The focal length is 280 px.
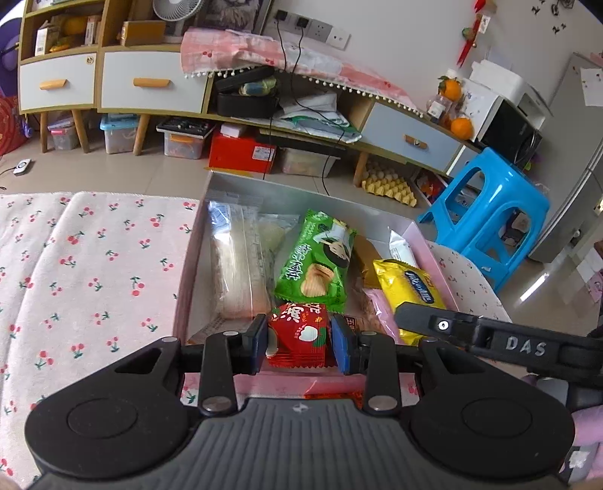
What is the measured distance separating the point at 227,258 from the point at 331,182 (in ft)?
3.097

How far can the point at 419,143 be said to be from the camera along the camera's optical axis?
3.154ft

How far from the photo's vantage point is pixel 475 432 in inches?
1.70

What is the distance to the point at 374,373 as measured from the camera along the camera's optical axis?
0.241 feet

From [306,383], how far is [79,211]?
0.879ft

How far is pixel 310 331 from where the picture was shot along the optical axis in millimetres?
138

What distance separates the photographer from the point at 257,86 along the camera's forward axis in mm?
713

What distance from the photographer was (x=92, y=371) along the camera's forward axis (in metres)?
0.140

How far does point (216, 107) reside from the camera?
78.2 centimetres

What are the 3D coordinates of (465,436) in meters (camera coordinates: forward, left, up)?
(0.043, -0.036, -0.039)

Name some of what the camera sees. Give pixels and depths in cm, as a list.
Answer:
- low drawer cabinet (150, 87): 65.6 cm
- white wall (396, 34): 84.8 cm

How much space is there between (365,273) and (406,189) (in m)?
1.130

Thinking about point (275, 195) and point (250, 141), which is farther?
point (250, 141)

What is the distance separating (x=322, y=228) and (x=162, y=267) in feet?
0.474

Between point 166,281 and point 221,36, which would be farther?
point 221,36

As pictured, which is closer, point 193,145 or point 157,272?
point 157,272

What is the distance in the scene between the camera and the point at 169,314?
7.62 inches

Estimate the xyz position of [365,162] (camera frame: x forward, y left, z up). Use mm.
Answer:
(1046, -263, 369)
